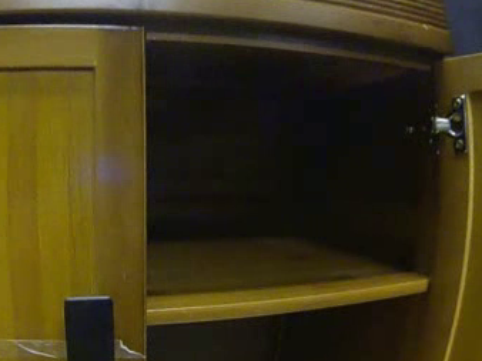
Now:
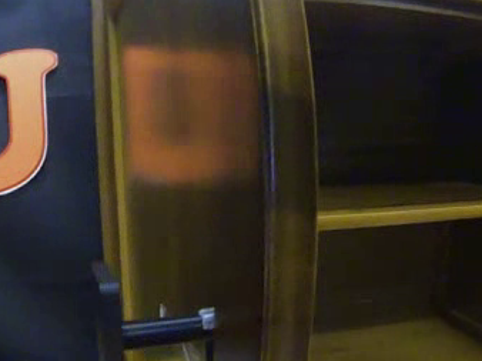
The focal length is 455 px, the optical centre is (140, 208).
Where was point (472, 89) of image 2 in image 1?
[309, 127]
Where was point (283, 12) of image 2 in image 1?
moved
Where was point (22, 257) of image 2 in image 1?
out of view
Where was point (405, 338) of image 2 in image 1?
out of view
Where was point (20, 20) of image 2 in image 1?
out of view
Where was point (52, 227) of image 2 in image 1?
out of view
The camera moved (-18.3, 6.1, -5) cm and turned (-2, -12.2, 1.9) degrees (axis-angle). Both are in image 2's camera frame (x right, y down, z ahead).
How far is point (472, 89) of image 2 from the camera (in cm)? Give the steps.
Match in image 1: (309, 127)
Lens distortion: too large to triangulate
Estimated depth ≈ 54.6 cm
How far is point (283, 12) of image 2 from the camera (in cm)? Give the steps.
Match in image 1: it moved, so can't triangulate
Estimated depth ≈ 10.5 cm
